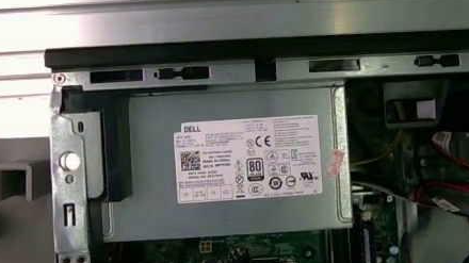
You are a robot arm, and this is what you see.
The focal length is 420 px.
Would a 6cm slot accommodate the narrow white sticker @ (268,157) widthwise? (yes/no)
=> yes
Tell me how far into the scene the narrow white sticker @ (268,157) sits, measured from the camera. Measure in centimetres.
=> 22cm
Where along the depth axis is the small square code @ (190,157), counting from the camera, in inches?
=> 9in
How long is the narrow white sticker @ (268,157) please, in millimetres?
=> 77mm
